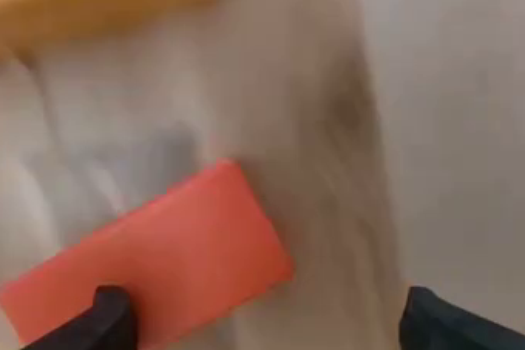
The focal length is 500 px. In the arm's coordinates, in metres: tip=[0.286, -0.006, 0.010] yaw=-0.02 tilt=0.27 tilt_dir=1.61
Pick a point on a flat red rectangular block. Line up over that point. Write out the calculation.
Flat red rectangular block: at (162, 262)
Where the gripper would land: (266, 316)
Error right in the image ~ -0.021 m
Error up in the image ~ 0.014 m
Image right, in the arm's axes = (cos(yaw), sin(yaw)) = (cos(-0.02), sin(-0.02)) = (1.000, -0.020)
Image up, in the arm's axes = (-sin(yaw), cos(yaw)) = (0.020, 1.000)
Move = error right * image right + error up * image up = -0.021 * (1.000, -0.020) + 0.014 * (0.020, 1.000) = (-0.021, 0.014) m
Goal = tip + move = (0.286, -0.006) + (-0.021, 0.014) = (0.265, 0.008) m
Length of the move = sqrt((-0.021)**2 + 0.014**2) = 0.025 m
Lined up to begin with (within 0.02 m)? 0.025 >= 0.02, so no
